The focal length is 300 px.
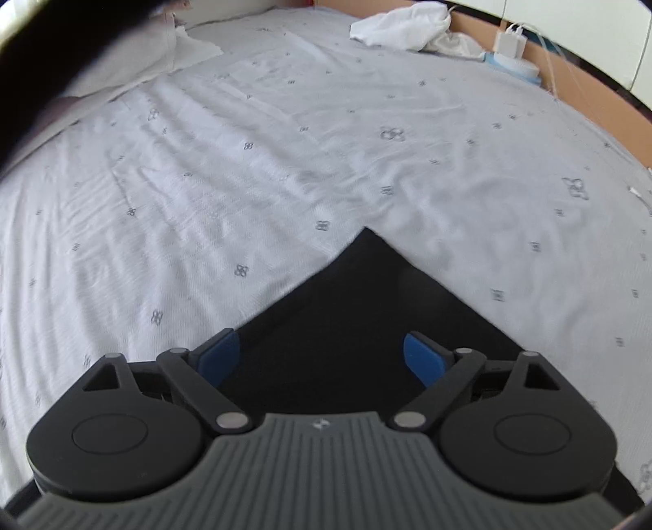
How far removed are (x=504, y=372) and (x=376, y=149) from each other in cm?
30.4

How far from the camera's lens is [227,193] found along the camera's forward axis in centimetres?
29.6

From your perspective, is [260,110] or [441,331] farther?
[260,110]

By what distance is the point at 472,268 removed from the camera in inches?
9.57

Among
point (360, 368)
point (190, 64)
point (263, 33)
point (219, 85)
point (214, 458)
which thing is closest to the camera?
point (214, 458)

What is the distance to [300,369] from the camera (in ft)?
0.62

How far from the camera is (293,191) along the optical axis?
0.30 meters

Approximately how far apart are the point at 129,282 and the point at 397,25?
0.74 meters

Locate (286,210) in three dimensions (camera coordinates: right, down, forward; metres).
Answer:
(-0.035, -0.047, 0.282)

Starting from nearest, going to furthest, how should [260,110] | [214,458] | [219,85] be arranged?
[214,458] → [260,110] → [219,85]

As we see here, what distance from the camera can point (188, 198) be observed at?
29.5cm

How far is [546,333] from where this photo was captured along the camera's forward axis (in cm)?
20.4

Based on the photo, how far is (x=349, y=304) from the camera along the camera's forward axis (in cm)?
22.1

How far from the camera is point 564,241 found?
0.833 feet

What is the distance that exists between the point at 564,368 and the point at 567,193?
0.24m

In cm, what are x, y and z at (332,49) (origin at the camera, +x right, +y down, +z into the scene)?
(2.0, -45.6, 54.1)

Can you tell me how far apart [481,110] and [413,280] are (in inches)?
13.74

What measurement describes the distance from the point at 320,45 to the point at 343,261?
0.58 metres

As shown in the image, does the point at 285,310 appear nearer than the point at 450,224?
Yes

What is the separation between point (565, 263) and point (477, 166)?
153mm

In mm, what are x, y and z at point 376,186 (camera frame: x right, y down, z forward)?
(53, -75, 298)

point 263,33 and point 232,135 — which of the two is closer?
point 232,135

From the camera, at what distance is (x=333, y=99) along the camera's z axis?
0.41 m
